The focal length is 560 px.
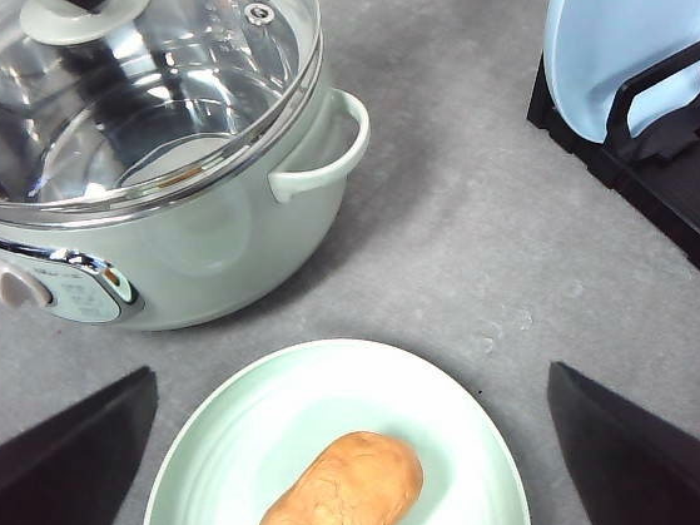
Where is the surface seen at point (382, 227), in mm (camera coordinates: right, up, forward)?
(24, 26, 421)

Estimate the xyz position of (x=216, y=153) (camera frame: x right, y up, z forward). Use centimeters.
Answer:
(-6.6, 5.4, 27.9)

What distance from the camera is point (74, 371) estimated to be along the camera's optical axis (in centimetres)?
38.2

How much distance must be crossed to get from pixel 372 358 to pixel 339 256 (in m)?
0.093

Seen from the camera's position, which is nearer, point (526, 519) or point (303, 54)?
point (526, 519)

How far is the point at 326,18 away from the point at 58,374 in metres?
0.400

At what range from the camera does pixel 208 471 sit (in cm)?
32.9

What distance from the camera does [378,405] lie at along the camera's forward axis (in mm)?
345

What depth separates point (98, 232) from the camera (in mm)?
278

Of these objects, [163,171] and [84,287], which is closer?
[84,287]

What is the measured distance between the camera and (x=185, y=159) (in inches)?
17.41

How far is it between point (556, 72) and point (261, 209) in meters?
0.208

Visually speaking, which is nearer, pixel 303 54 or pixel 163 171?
pixel 303 54

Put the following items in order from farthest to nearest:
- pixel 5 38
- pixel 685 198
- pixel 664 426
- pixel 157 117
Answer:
pixel 157 117, pixel 685 198, pixel 5 38, pixel 664 426

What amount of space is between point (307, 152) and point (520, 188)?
190 mm

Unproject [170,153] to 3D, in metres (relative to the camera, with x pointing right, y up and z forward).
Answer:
(-0.140, 0.085, 0.441)

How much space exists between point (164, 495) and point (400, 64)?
393 millimetres

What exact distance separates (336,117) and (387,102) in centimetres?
16.9

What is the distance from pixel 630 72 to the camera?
41.4cm

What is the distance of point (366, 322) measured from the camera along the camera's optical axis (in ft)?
1.254

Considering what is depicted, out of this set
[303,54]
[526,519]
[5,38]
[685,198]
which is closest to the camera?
[526,519]

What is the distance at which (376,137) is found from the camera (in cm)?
46.8

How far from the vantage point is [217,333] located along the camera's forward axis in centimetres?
38.8
